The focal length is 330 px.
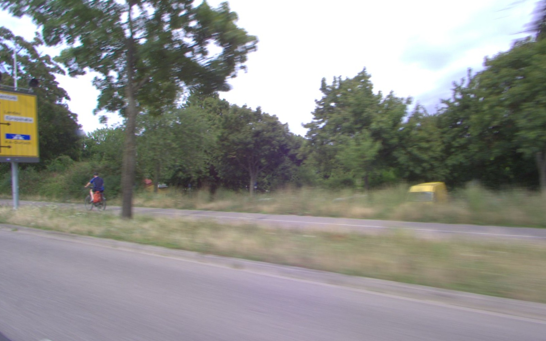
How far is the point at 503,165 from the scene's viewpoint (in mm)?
29037

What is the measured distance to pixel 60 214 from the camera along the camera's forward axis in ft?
44.9

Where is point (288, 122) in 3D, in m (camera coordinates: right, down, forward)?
(1.77, -4.95, 36.42)

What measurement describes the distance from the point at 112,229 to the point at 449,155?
28.5 m

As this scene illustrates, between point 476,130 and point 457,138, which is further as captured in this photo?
point 457,138

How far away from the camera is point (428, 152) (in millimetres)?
25227

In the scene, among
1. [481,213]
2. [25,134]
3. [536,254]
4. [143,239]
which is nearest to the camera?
[536,254]

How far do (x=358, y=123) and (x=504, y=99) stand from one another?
9.21 meters

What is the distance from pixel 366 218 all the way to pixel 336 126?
15.3 meters

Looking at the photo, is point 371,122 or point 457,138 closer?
point 371,122

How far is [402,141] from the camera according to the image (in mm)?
27386

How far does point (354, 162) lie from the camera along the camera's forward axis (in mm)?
15996

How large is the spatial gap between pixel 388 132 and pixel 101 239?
19827 mm

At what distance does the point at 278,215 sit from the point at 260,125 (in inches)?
788

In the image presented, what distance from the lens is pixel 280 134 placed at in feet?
107

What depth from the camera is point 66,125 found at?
2007cm

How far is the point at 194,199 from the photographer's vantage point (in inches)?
740

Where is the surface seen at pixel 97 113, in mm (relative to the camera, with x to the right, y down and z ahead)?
(-7147, -2231, 14158)

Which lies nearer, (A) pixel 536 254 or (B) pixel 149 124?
(A) pixel 536 254

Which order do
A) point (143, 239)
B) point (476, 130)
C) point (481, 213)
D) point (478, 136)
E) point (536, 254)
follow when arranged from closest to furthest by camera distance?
point (536, 254)
point (143, 239)
point (481, 213)
point (476, 130)
point (478, 136)

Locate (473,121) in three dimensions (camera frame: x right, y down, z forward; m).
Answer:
(13.99, -3.32, 22.75)

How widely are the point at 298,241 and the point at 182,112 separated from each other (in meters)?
19.4

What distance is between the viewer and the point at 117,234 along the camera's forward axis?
8883mm
